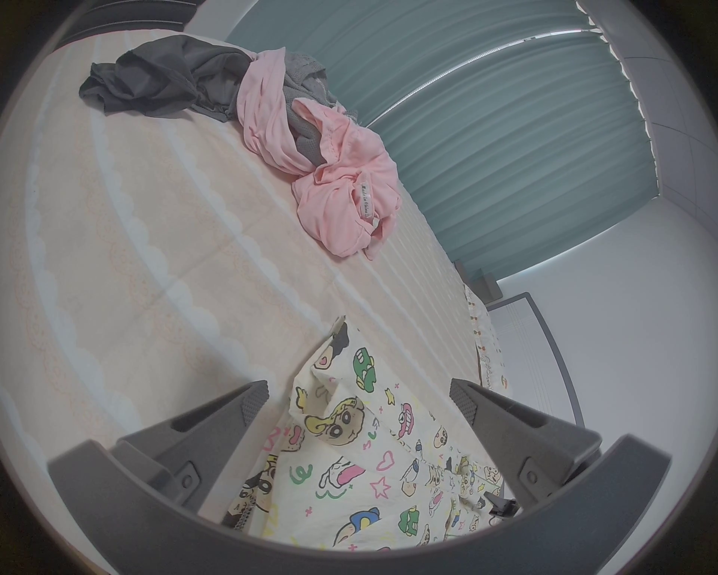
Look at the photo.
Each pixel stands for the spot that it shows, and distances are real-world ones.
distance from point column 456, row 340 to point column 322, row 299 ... 54.5cm
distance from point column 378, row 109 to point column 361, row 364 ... 151.5cm
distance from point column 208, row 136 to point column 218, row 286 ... 19.4cm
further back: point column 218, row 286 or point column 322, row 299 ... point column 322, row 299
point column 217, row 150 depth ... 16.4cm
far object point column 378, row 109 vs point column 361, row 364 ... point column 378, row 109
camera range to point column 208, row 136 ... 15.7cm
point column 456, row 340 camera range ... 58.8cm
